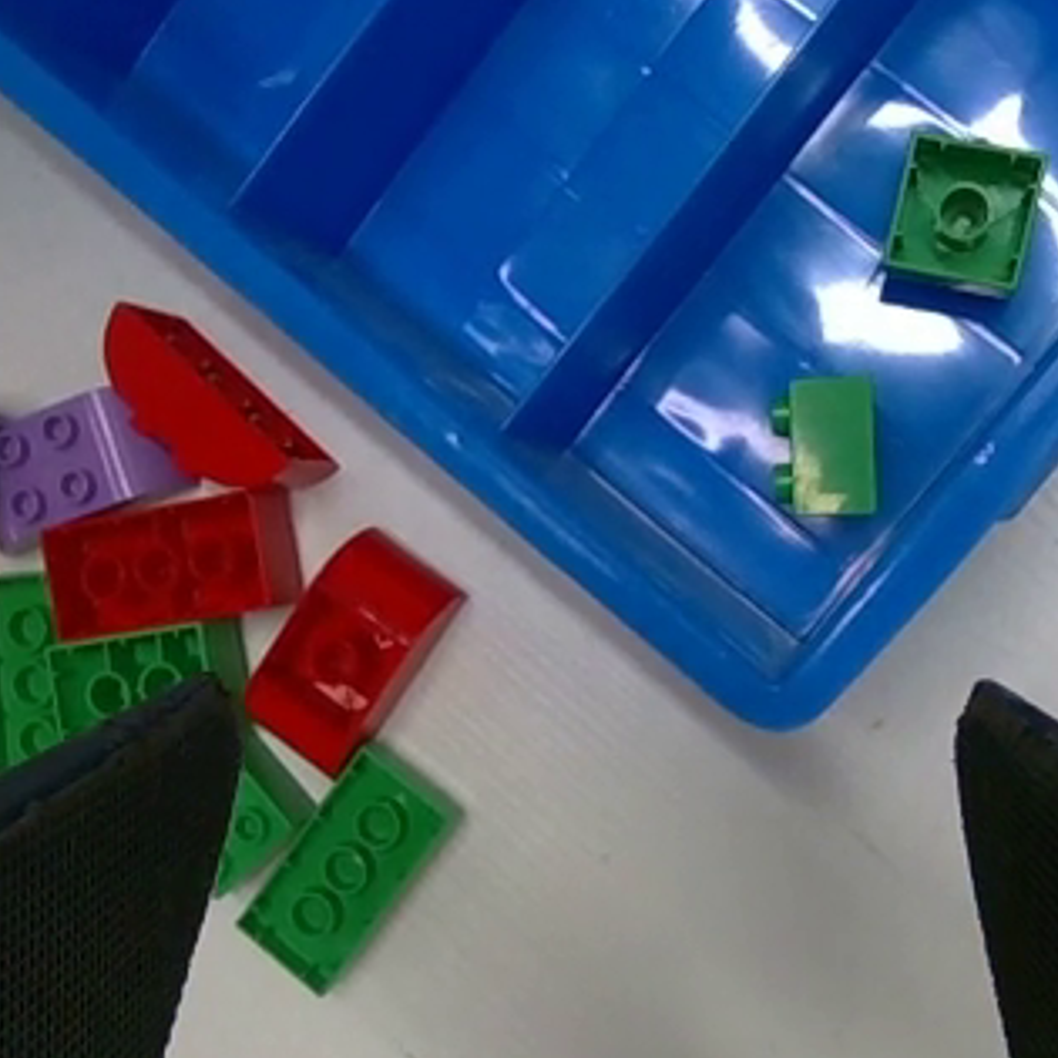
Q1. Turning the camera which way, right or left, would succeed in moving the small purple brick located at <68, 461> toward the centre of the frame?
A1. left

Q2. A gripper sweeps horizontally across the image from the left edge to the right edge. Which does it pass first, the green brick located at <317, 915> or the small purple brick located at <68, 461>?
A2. the small purple brick

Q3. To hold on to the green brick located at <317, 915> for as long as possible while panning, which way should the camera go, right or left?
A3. left

